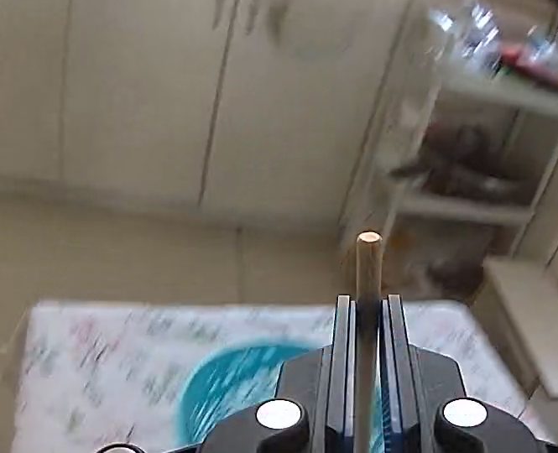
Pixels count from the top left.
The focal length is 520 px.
Distance of the teal holder @ (228, 382) relative to the point at (38, 413)? Roughly is fine. Say it as you would aloud.
Answer: Twenty centimetres.
the point at (242, 187) vs the teal holder @ (228, 382), which is further away
Answer: The point at (242, 187).
Could you estimate how far the point at (38, 413) is from the camera? Roughly is fine. Say it as you would aloud.
Answer: Thirty-nine centimetres.
Check which of the point at (187, 392) and the point at (80, 241) is farther from the camera.
Answer: The point at (80, 241).
Depth reading at the point at (487, 131)? Roughly is fine. Say it as you would aloud.
Answer: One hundred eighteen centimetres.
Length of the straight line joining the point at (487, 131) and the point at (242, 187)? Roughly is fine. Say it as you would aloud.
Answer: Sixty-two centimetres.
